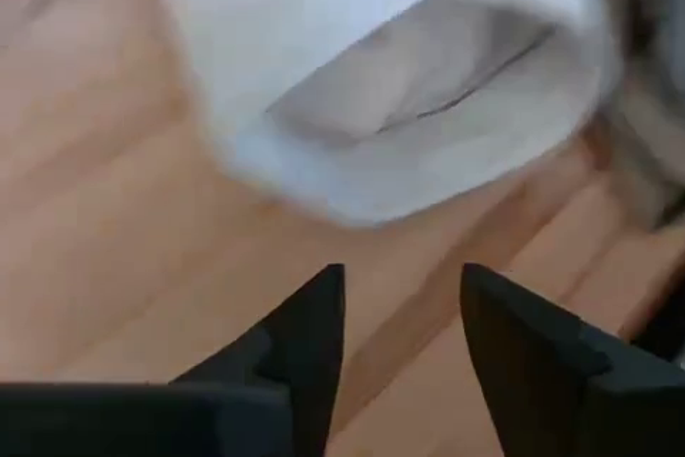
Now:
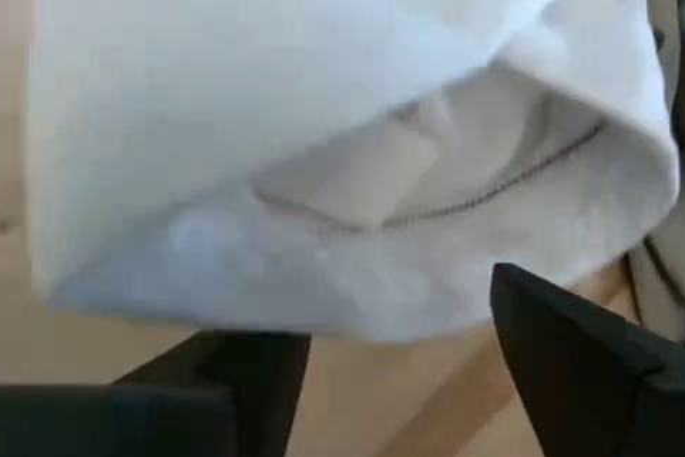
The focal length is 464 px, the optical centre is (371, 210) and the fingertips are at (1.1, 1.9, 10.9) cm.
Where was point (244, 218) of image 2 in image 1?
[277, 141]
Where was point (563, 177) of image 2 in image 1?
[522, 73]
